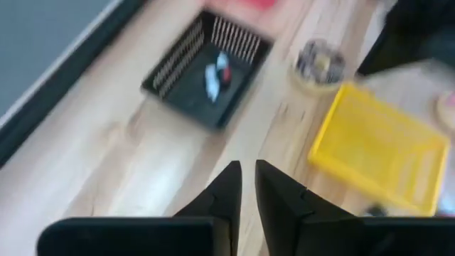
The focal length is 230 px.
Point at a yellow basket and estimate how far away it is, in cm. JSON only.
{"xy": [377, 148], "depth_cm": 34.2}
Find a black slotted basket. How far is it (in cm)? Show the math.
Position in the image: (214, 35)
Endpoints: (180, 111), (233, 21)
Size in pixels = √((233 − 180)² + (111 − 21)²) = 104 px
True size ≈ 14.7 cm
Distance = focal length × true size / size in pixels = 230 × 14.7 / 104 = 32.5 cm
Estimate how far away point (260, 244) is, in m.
0.281
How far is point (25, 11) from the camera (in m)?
0.352
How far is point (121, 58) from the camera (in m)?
0.341
